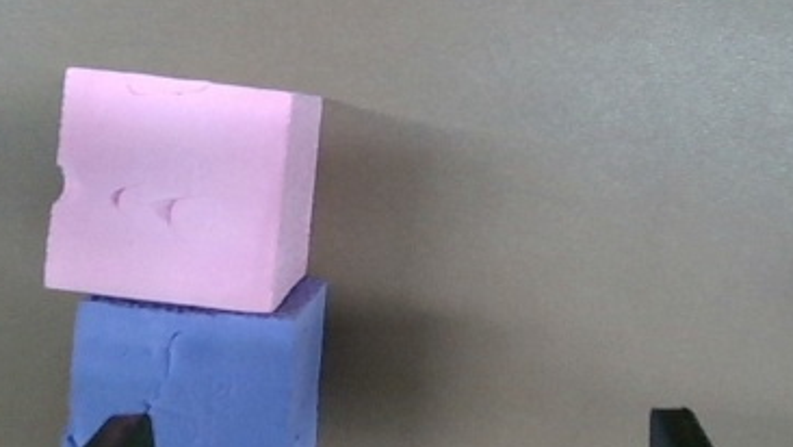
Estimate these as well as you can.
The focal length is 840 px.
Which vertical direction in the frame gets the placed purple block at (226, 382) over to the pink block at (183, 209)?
up
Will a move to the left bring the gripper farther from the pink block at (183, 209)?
nope
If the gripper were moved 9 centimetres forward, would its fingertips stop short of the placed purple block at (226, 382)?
nope
